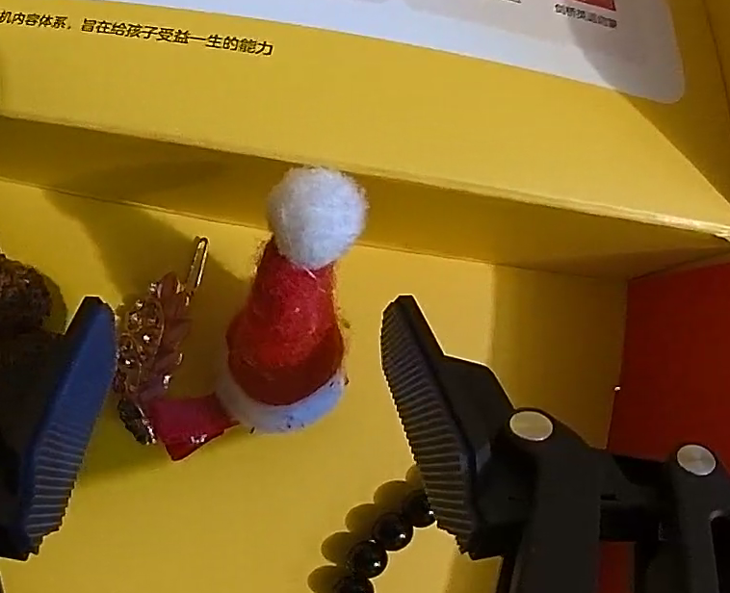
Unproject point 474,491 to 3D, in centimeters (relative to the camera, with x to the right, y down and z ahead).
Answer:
(1.5, 2.7, 7.8)

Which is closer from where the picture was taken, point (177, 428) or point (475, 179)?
point (475, 179)

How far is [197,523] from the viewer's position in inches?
5.54

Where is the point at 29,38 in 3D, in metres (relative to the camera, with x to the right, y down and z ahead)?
(-0.063, -0.047, 0.093)

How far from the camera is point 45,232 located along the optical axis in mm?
138

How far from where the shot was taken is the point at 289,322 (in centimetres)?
10.4

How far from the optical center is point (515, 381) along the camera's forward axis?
0.516 ft

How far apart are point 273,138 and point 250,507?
9.3 centimetres

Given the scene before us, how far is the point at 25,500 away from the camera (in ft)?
0.216

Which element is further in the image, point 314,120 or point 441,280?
point 441,280

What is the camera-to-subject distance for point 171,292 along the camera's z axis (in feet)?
0.446

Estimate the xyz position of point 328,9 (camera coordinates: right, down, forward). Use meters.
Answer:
(-0.006, -0.054, 0.104)

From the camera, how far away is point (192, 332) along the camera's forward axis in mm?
143

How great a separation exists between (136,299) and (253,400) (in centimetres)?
4.3

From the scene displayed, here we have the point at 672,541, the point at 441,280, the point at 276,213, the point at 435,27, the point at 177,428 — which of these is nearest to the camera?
the point at 672,541

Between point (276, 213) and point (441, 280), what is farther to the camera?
point (441, 280)

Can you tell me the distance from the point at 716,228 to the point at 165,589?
15.5 centimetres

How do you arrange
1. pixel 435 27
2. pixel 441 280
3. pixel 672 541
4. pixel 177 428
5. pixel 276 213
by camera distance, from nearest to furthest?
pixel 672 541 < pixel 276 213 < pixel 435 27 < pixel 177 428 < pixel 441 280

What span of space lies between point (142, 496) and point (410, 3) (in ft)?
0.428

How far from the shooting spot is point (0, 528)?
0.061 metres

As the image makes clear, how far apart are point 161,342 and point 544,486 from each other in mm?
92

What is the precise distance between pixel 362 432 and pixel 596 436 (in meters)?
0.069

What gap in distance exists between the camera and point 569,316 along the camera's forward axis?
16.1cm
